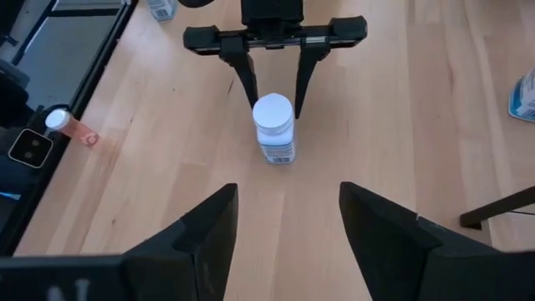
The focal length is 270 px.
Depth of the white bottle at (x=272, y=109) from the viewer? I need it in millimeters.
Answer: 265 millimeters
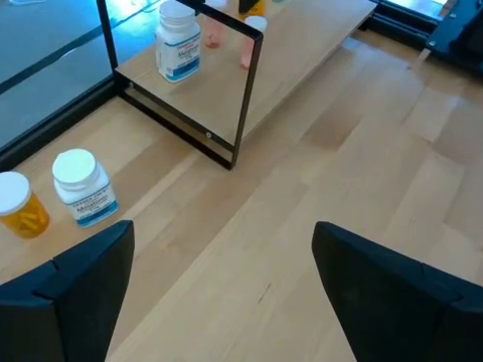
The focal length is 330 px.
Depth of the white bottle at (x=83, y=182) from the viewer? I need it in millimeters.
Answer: 293 millimeters
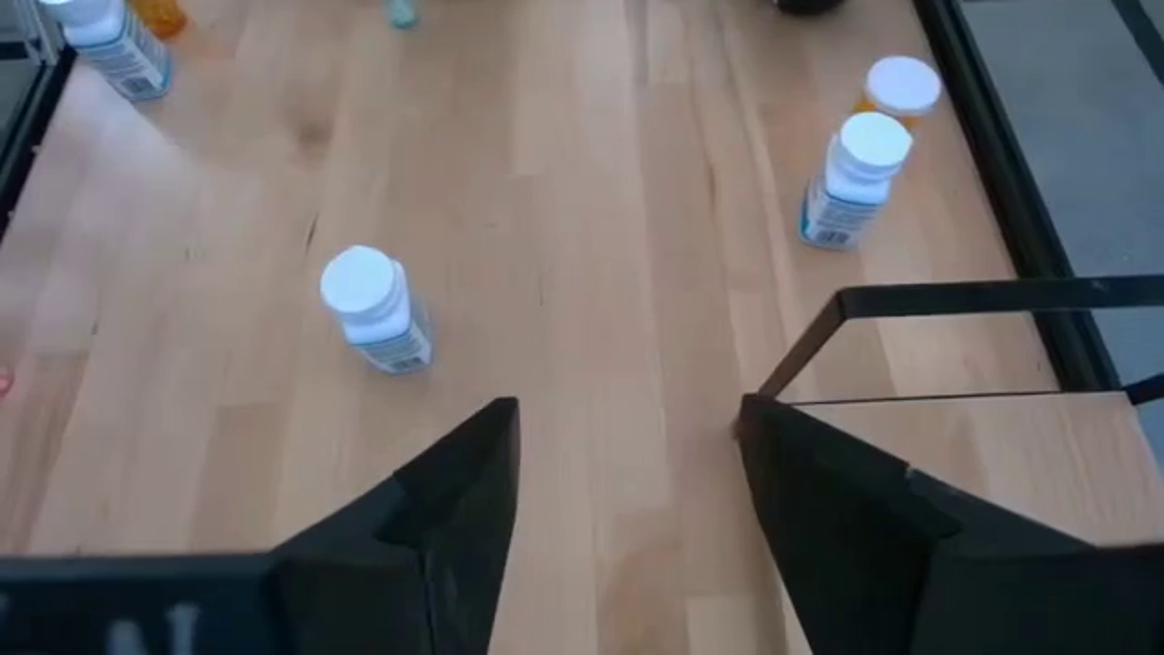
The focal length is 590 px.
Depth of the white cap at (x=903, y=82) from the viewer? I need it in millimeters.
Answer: 370 millimeters
